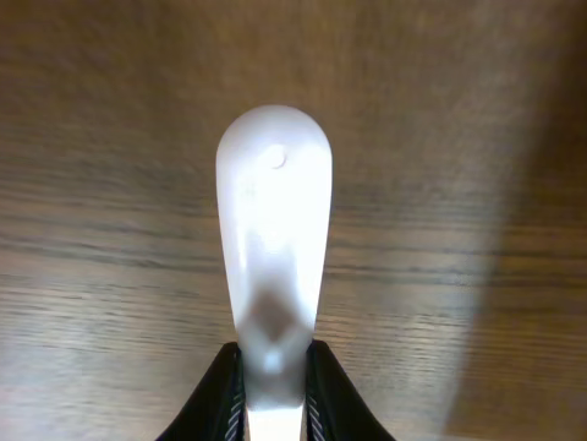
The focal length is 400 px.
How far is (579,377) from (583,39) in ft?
0.381

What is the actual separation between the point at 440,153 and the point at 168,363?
0.119 metres

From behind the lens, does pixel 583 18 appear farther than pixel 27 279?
No

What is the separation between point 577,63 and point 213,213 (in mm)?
113

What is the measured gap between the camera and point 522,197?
125 millimetres

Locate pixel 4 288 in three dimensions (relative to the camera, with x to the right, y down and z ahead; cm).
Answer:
(-10.2, 2.4, 13.5)

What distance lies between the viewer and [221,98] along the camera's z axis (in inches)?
4.50

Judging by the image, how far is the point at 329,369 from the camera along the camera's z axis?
0.252 ft

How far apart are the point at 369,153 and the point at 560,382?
0.114 metres

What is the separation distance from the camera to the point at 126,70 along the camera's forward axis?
0.111 metres

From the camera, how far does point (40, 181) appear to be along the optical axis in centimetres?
12.2

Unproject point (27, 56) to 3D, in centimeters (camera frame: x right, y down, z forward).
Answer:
(-7.6, -4.7, 11.0)

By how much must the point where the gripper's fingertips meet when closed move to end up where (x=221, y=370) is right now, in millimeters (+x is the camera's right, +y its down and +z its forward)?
(-9, -5, -19)

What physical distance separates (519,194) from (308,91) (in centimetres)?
7.2

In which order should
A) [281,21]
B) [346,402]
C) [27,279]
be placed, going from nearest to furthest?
[346,402] → [281,21] → [27,279]

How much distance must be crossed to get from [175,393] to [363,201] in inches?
4.02

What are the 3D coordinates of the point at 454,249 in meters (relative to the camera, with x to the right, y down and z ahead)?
(0.052, 0.009, 0.130)

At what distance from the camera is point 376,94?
0.114 metres

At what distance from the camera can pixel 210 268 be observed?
132 millimetres

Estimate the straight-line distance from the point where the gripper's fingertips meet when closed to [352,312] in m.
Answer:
0.050

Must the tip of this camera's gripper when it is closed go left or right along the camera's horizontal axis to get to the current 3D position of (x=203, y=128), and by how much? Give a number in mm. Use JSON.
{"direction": "left", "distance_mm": 22}

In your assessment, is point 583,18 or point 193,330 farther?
point 193,330

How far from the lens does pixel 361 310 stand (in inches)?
5.43

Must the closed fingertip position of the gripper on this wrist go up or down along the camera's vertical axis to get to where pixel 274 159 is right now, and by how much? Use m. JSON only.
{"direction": "up", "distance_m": 0.044}

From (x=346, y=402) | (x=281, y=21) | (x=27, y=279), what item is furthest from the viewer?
(x=27, y=279)

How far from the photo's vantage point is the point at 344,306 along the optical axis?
0.138 m
